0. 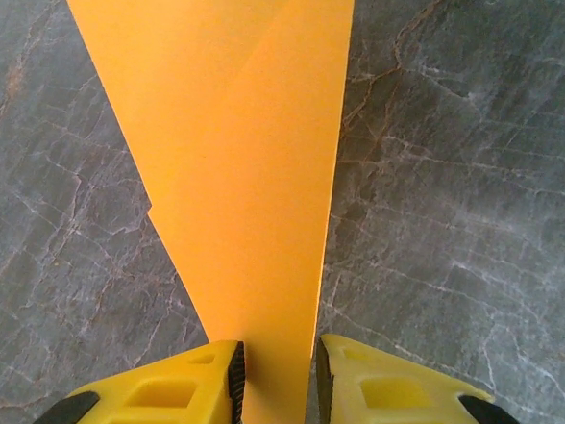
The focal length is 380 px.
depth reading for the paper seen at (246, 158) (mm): 126
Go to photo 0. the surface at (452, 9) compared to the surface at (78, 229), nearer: surface at (452, 9)
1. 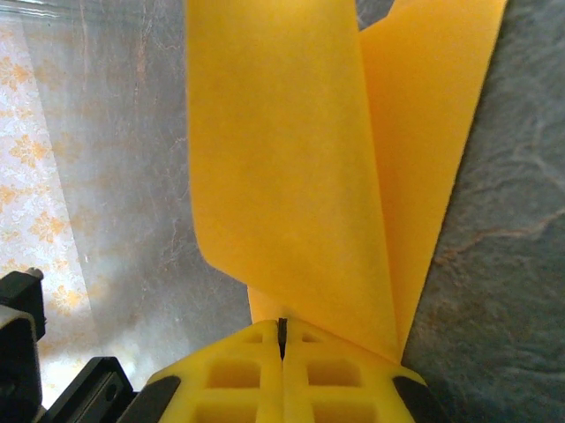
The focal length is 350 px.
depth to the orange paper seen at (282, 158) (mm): 74
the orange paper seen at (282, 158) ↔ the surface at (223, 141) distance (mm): 18
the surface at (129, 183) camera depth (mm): 211
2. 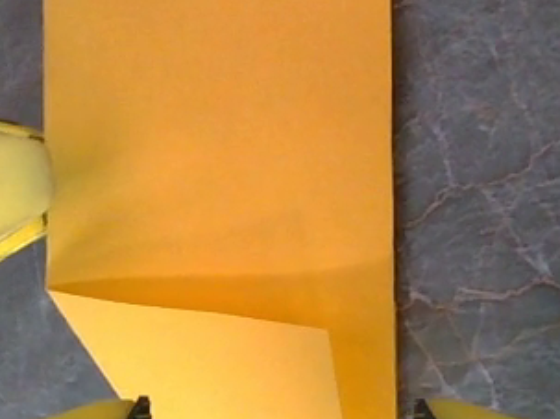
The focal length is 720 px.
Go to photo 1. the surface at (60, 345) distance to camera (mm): 628
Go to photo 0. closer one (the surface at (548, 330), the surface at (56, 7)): surface at (548, 330)
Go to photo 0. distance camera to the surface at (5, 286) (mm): 150
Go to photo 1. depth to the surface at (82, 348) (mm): 648
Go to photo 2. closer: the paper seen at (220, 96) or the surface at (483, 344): surface at (483, 344)
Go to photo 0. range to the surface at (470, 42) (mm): 114
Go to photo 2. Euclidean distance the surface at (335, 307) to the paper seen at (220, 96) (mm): 53
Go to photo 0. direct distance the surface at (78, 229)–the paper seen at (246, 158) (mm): 74
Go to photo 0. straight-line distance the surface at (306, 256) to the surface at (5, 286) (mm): 128
